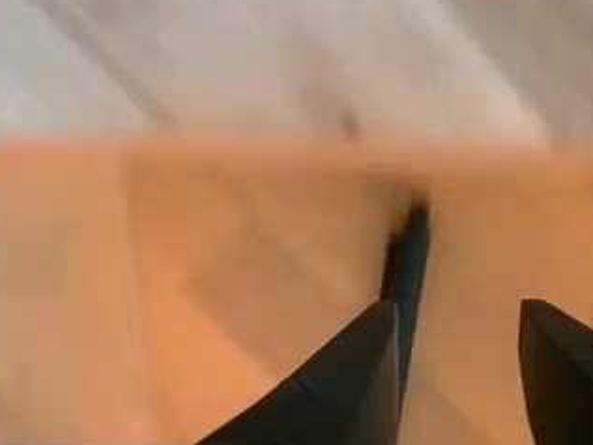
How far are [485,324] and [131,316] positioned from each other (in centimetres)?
12.8

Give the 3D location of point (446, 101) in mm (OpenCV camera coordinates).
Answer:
(48, -38, 187)

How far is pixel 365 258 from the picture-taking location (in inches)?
8.19

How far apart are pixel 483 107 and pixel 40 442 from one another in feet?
0.702

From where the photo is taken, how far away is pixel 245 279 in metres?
0.220

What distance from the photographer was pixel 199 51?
20.0cm

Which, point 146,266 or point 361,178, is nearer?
point 361,178

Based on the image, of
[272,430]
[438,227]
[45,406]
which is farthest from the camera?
[45,406]

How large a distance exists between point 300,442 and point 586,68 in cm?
16.2

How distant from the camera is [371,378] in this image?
73 mm

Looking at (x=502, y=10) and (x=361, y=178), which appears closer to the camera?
(x=502, y=10)

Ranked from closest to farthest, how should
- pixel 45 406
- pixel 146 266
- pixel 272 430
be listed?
pixel 272 430
pixel 146 266
pixel 45 406

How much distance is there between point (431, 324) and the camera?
8.26 inches

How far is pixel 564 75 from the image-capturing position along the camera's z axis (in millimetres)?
177

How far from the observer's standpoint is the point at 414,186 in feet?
0.647

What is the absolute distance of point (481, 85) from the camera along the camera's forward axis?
0.602 feet

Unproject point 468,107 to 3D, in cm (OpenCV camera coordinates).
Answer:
(5.5, -3.7, 18.6)

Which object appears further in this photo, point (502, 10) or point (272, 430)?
point (502, 10)

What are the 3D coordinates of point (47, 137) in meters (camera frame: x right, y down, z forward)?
(-0.081, -0.029, 0.220)

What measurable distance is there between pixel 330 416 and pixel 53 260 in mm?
191

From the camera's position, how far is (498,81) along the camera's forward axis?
0.597 ft

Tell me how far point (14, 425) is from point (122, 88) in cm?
14.3

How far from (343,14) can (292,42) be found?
18mm
